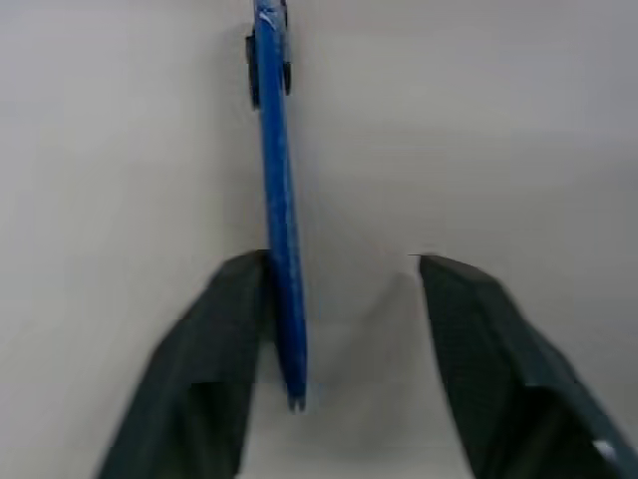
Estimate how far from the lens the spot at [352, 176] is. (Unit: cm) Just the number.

10.5

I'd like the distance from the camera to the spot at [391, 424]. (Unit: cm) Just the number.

9.0

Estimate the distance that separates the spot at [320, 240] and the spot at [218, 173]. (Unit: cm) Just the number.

3.2

